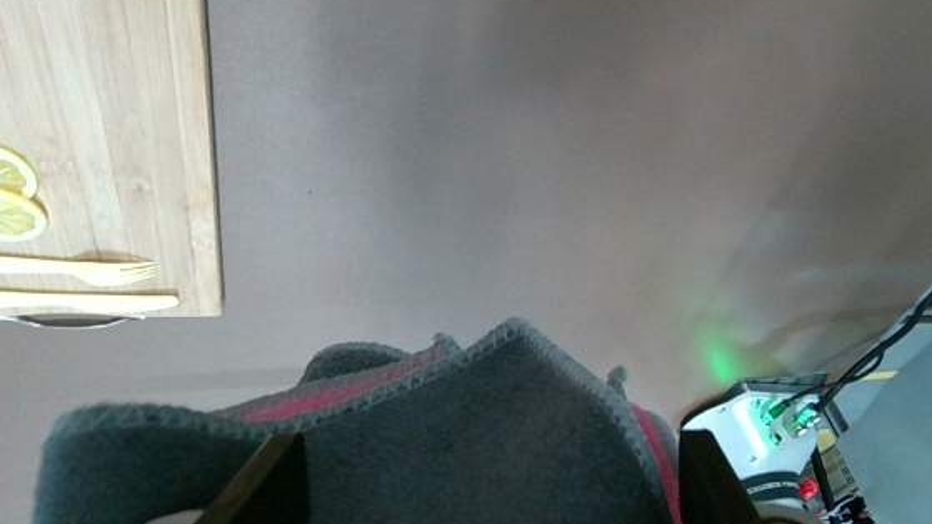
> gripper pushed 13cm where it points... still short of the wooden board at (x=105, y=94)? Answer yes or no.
Yes
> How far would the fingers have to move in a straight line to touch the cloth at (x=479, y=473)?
About 0.9cm
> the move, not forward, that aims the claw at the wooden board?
26.7cm to the left, then 10.1cm up
